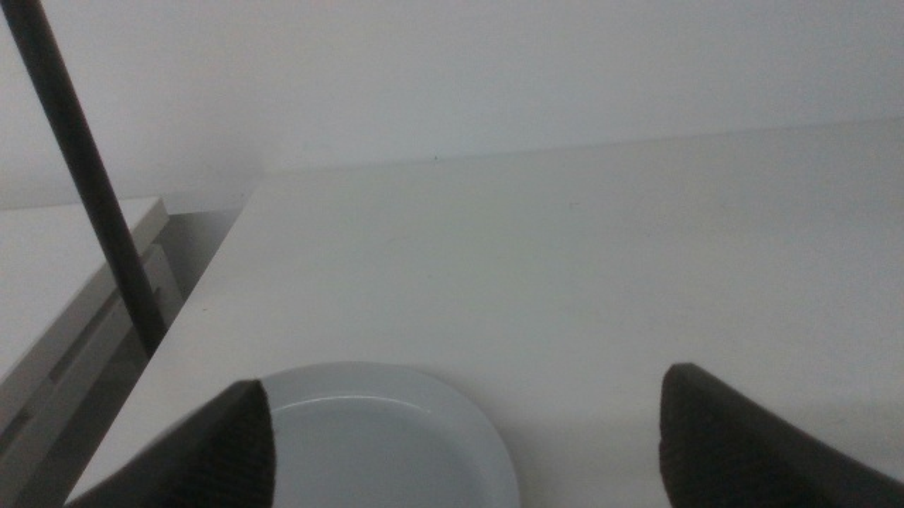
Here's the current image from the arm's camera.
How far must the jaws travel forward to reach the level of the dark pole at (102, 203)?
About 11 inches along the axis.
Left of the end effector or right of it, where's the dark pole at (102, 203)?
The dark pole at (102, 203)? left.
